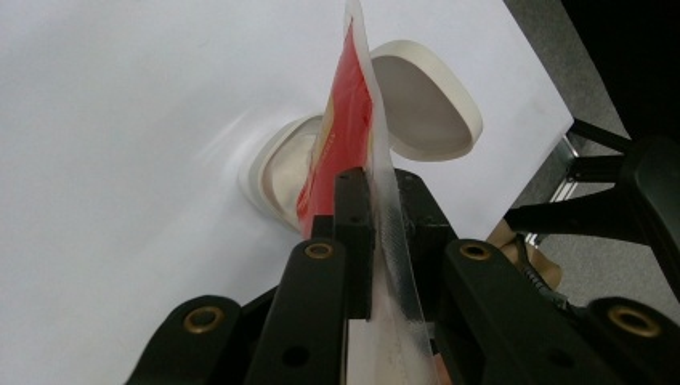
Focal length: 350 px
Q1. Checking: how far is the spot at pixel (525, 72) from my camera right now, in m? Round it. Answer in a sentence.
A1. From the lens, the spot at pixel (525, 72) is about 0.42 meters away.

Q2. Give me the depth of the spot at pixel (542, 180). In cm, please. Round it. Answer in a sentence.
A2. From the viewpoint of this photo, the spot at pixel (542, 180) is 137 centimeters away.

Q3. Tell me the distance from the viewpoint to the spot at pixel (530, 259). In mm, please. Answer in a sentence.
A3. From the lens, the spot at pixel (530, 259) is about 488 millimeters away.

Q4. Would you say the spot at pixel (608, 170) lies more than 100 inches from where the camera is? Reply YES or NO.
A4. NO

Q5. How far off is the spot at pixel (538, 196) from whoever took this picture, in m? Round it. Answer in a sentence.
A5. The range from the camera to the spot at pixel (538, 196) is 1.37 meters.

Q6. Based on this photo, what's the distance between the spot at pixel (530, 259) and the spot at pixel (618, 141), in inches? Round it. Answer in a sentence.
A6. The 3D distance between the spot at pixel (530, 259) and the spot at pixel (618, 141) comes to 42 inches.

